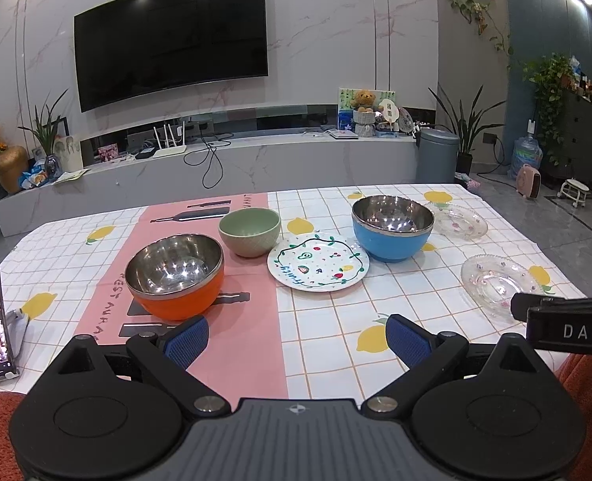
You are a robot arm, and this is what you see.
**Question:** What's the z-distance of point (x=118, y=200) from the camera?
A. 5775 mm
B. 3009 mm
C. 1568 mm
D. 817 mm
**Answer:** C.

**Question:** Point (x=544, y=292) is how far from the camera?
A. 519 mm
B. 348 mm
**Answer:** B.

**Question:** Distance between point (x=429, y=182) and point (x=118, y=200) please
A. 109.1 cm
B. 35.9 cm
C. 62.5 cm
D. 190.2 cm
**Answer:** D.

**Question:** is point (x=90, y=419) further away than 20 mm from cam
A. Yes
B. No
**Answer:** A.

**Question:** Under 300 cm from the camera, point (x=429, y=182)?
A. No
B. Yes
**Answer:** B.

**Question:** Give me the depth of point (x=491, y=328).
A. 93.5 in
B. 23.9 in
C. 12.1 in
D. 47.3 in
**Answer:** C.

